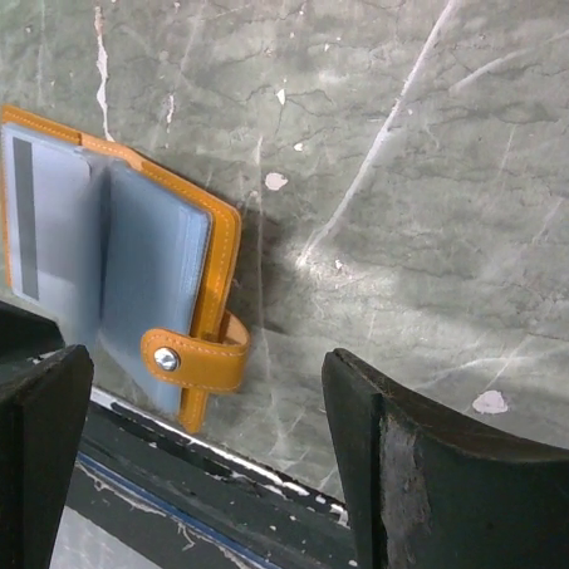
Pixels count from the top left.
<question>Relative to the gripper in the camera image, which side does the dark rectangle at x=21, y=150 occupy, left or right?</question>
<answer>left</answer>
<question>With pixel columns counted from the left edge, is the dark rectangle's column minus the centre column positive or negative?</question>
<answer>negative</answer>
